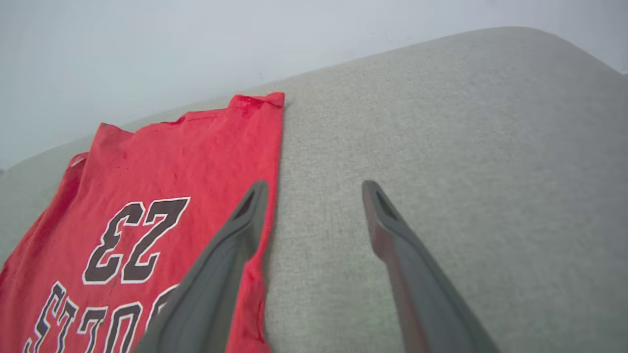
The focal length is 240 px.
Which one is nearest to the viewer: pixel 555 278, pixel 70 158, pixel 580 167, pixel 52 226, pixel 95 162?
pixel 555 278

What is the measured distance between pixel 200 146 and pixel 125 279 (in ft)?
0.494

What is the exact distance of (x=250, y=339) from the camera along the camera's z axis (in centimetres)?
14.8

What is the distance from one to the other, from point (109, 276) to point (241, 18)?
1.504 feet

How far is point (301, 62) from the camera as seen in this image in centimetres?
51.5

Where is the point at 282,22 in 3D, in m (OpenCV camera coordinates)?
(-0.057, -0.289, 0.456)

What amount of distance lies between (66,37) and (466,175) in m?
0.723

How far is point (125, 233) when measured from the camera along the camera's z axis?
22.9cm

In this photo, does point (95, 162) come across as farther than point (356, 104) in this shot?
Yes

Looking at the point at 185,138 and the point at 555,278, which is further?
the point at 185,138

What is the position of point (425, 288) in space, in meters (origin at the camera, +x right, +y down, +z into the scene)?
(0.030, 0.031, 0.064)

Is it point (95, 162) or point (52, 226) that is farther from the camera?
point (95, 162)

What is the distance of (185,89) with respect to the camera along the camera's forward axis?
1.809 feet

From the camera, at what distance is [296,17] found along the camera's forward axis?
0.452 meters

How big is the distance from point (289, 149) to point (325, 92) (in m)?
0.104

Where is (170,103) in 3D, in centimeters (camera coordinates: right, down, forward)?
(-34.6, -17.0, 57.6)

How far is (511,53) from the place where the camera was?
0.920 feet

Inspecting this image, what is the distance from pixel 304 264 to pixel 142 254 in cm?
15.0

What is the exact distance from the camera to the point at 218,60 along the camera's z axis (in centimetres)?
50.5

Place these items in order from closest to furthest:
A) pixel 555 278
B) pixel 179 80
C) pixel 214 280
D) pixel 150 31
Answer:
1. pixel 214 280
2. pixel 555 278
3. pixel 150 31
4. pixel 179 80

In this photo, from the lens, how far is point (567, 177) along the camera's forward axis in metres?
0.170

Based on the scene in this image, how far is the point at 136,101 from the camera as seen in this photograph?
1.870 ft

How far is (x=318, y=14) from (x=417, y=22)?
0.195 m
